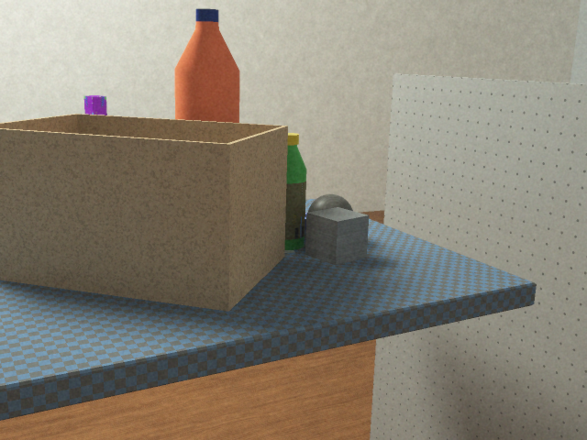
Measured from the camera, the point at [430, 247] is 91.0 centimeters away.
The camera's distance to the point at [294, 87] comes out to 461.4 centimeters.
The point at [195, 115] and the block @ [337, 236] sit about 24.6 centimeters from each other.
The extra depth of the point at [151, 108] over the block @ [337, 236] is 340.6 centimeters.
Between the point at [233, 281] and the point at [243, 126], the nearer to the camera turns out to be the point at [233, 281].
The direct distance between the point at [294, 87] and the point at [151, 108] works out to 103.4 centimeters.
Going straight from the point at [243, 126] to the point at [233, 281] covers 23.7 centimeters.
